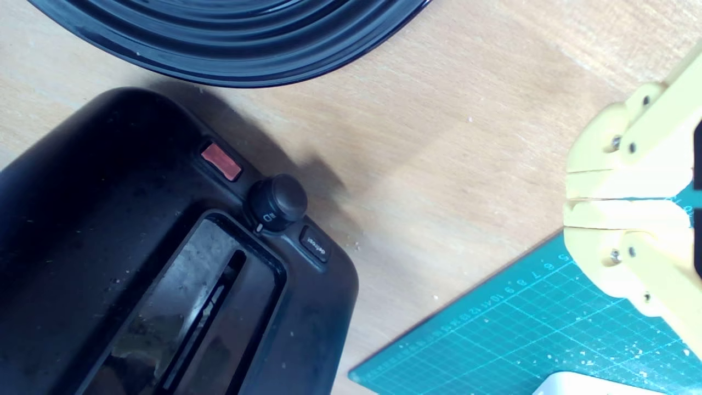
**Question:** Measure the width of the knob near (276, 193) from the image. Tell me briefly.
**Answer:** 3.9 cm or so.

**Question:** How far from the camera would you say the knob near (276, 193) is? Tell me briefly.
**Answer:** Close to 27.3 cm.

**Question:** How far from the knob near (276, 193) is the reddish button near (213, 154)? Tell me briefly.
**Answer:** 4.9 cm or so.

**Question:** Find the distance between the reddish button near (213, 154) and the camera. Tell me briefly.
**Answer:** Maybe 27.0 cm.

